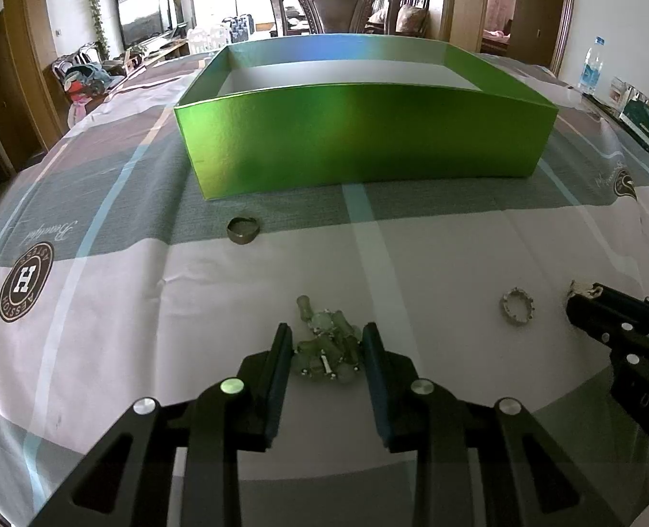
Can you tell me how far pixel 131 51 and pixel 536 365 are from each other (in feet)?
13.96

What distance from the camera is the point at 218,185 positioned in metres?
0.18

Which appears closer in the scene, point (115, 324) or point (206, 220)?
point (115, 324)

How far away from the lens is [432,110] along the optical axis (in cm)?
15.6

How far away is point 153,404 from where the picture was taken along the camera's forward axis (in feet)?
0.22

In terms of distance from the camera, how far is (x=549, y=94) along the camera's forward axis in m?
0.40

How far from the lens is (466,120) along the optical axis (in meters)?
0.16

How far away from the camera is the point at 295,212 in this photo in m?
0.18

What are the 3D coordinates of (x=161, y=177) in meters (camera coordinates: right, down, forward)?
(-0.136, -0.071, 0.211)

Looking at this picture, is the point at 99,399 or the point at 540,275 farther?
the point at 540,275

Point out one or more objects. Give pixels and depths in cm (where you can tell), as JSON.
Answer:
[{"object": "open green box", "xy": [359, 135], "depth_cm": 16.8}, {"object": "carved wooden chair", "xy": [336, 5], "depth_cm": 72.1}, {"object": "dark green packet", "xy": [647, 130]}, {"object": "silver toothed ring", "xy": [518, 306]}, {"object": "water bottle", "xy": [592, 65]}, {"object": "dark band ring", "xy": [243, 231]}]

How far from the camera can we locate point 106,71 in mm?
1912

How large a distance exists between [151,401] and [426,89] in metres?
0.20

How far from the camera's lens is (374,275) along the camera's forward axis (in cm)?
15.4

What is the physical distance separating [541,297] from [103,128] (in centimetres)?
53.9

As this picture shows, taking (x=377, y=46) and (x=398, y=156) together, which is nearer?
(x=398, y=156)

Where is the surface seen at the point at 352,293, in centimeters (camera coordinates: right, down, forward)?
(1.4, 1.5, 14.7)

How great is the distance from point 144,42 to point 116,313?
4685 mm
